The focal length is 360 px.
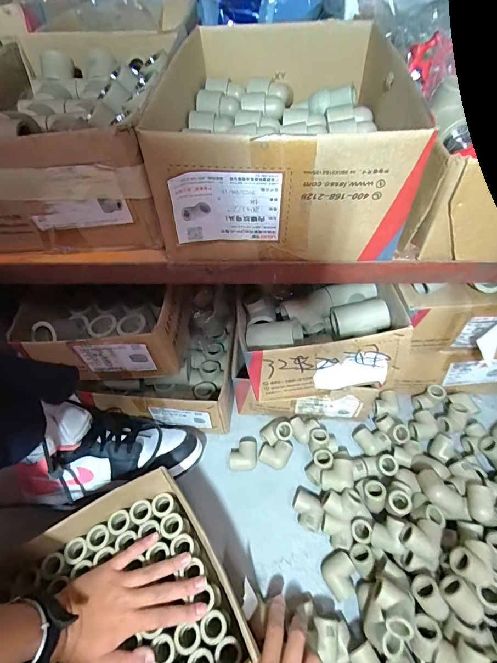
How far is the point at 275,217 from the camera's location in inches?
11.95

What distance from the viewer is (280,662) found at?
0.345m

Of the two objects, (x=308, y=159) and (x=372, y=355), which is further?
(x=372, y=355)

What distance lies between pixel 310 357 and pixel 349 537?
254 mm

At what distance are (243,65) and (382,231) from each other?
1.090ft

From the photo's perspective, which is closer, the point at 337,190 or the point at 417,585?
the point at 337,190

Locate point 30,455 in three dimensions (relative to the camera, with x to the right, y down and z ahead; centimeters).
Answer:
(-25.9, 14.7, 42.2)

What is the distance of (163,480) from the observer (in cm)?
43.8

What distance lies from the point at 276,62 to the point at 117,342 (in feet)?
1.388

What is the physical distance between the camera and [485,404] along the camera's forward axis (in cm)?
59.1

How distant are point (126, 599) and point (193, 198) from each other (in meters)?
0.411

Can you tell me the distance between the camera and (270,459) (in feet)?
1.794

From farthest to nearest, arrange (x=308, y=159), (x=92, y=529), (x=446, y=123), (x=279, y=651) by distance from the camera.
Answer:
(x=92, y=529), (x=279, y=651), (x=446, y=123), (x=308, y=159)

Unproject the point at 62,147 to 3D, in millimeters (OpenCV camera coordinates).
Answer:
(-146, -145, 280)

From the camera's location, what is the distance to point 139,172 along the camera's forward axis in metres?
0.300

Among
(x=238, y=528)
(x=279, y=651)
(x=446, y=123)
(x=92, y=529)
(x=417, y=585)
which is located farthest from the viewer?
(x=238, y=528)

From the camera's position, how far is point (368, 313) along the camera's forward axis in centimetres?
45.3

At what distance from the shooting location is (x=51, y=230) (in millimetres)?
342

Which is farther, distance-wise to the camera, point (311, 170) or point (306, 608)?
point (306, 608)

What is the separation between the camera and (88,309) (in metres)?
0.537

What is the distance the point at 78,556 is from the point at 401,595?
0.377 meters

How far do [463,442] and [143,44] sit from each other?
2.401 ft

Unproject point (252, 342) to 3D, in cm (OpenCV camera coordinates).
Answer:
(0.5, 1.4, 45.8)
